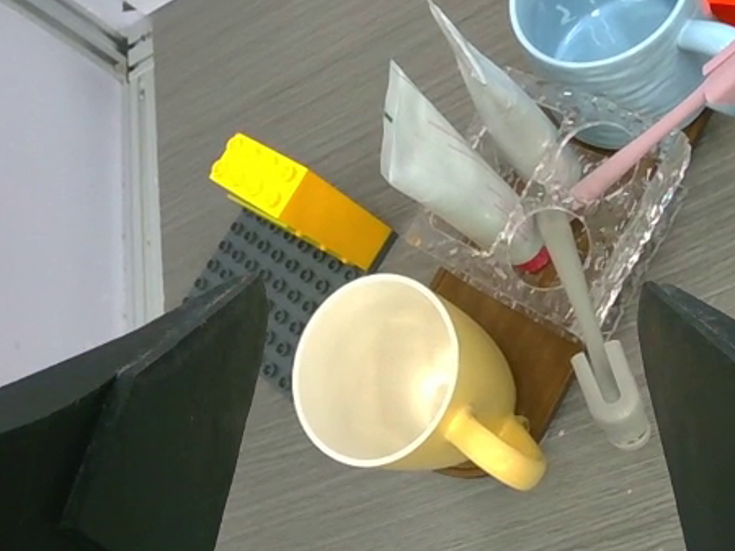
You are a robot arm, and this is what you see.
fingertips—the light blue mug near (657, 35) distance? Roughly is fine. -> Approx. 21 cm
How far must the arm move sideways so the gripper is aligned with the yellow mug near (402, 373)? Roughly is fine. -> 3 cm left
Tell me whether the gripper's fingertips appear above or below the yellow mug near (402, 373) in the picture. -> Above
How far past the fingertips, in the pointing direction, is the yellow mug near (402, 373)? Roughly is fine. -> Approx. 9 cm
